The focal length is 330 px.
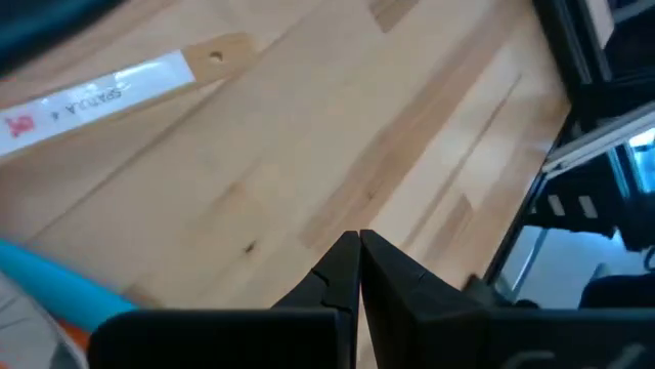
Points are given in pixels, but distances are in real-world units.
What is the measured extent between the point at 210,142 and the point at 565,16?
40.3cm

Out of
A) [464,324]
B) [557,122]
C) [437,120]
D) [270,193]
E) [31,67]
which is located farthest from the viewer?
[557,122]

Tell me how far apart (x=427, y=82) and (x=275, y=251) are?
0.586 feet

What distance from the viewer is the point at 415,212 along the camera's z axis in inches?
10.28

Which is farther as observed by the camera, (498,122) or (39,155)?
(498,122)

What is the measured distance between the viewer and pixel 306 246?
21.0 centimetres

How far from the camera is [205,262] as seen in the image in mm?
177

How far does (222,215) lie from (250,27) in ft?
0.354

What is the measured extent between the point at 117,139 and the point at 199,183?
0.139 ft

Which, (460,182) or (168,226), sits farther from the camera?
(460,182)

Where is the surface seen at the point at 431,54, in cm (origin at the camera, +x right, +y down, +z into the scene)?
(8.2, -10.8, 26.8)

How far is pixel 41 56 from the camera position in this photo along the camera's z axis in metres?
0.140

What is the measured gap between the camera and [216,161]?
0.180 m

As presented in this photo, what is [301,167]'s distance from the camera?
8.17 inches

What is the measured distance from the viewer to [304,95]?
0.207 m

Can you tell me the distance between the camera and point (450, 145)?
282 mm

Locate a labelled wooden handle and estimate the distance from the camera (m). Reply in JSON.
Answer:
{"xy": [113, 91], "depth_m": 0.113}

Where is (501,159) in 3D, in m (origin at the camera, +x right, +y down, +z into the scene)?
(0.170, -0.028, 0.325)
